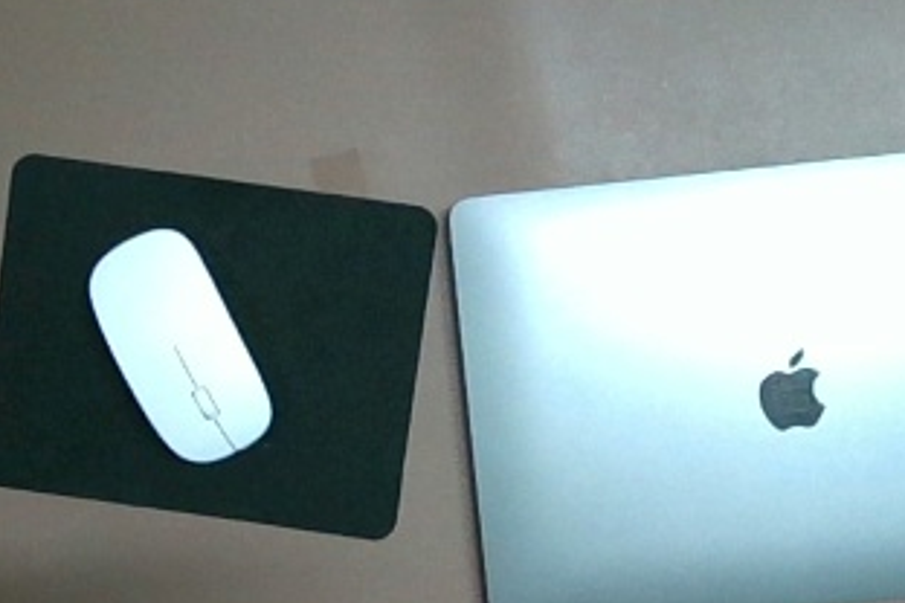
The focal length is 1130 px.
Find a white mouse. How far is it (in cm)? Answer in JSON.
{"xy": [158, 302], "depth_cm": 52.0}
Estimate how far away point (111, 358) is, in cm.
54.2
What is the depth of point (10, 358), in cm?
54.4
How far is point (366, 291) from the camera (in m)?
0.538
